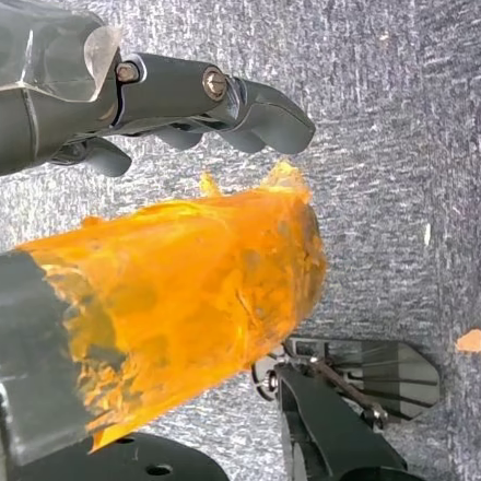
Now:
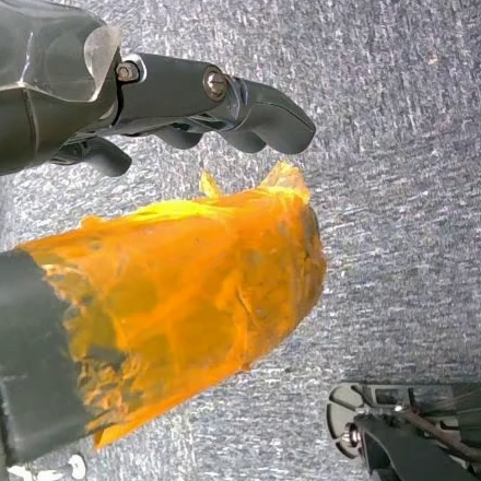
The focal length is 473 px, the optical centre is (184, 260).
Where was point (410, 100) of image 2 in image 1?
[359, 73]
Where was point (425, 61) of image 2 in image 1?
[377, 37]
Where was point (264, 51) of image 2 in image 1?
[226, 3]
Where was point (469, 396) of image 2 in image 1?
[375, 351]
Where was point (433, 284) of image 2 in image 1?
[357, 251]
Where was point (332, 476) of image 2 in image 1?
[251, 415]
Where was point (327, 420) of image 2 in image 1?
[251, 366]
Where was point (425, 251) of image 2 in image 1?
[354, 220]
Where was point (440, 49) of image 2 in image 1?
[391, 26]
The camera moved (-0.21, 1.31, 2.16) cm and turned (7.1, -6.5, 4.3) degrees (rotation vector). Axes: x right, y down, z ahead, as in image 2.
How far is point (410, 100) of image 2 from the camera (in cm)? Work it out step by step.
Match in image 1: (359, 73)
Lens distortion: small
With the camera's turn undone = (359, 73) rotated by (-7.1, 6.5, -4.3) degrees = (401, 116)
Shift in y = 116 − 100 = 16 px
Pixels from centre = 116 − 260 = -144 px
Depth = (focal length × move down − pixels from centre × move ahead) ÷ shift = (473 × 1.31 − (-144) × 2.16) ÷ 16 = (619.63 − (-311.04)) ÷ 16 = 930.67 ÷ 16 = 58.2 cm
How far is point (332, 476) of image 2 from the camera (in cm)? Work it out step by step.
Match in image 1: (251, 415)
Lens distortion: small
With the camera's turn undone = (251, 415) rotated by (-7.1, 6.5, -4.3) degrees = (327, 480)
Shift in x = 327 − 332 = -5 px, too small to triangulate
Estimated depth ≈ 64.8 cm
